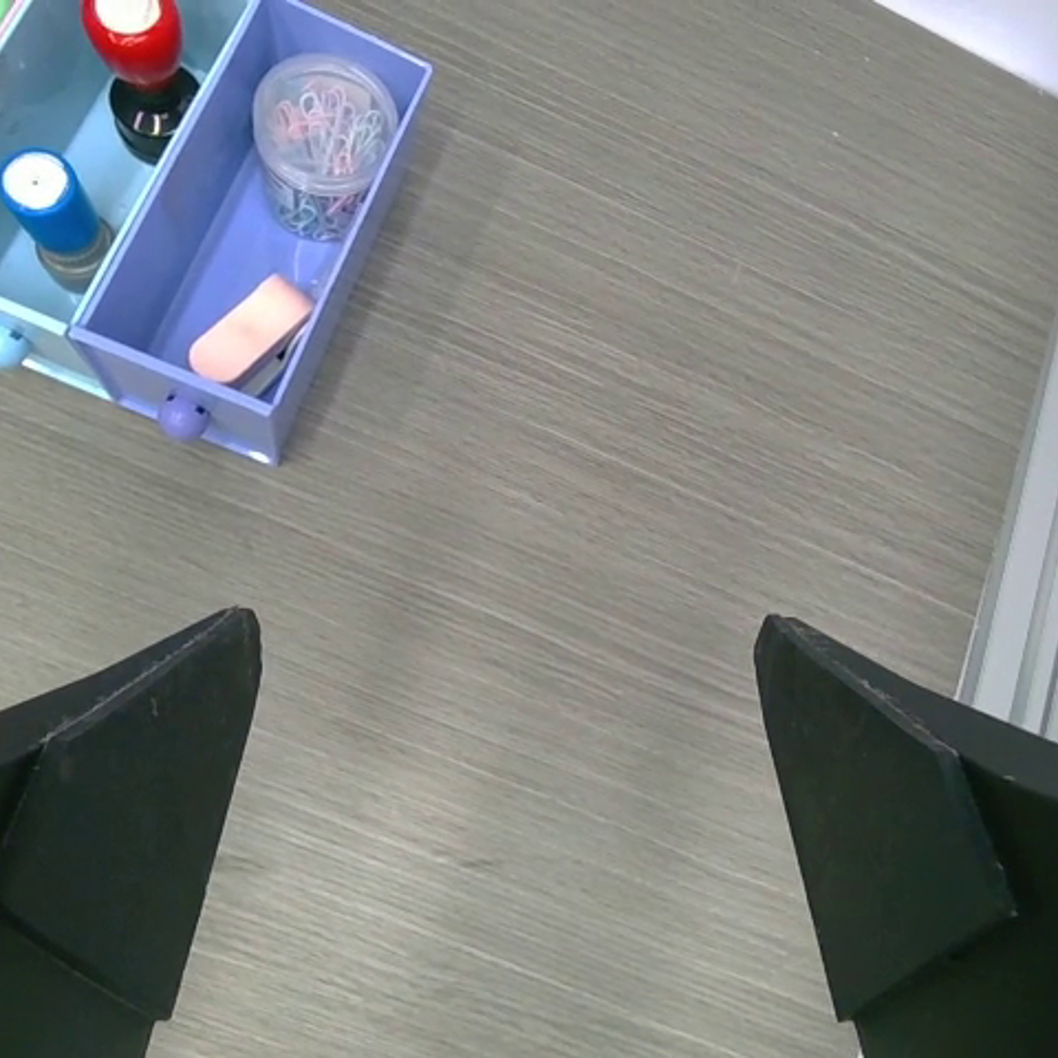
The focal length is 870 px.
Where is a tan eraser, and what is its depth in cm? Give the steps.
Position in the image: (267, 318)
Endpoints: (231, 312), (268, 353)
Size in pixels = √((268 - 231)² + (353 - 312)²) = 55 px
Physical size ≈ 2.4 cm
Distance = focal length · physical size / size in pixels = 870 · 2.4 / 55 = 38.0 cm
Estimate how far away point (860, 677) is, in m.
0.11
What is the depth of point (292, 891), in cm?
34.8
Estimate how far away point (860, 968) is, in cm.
10.4
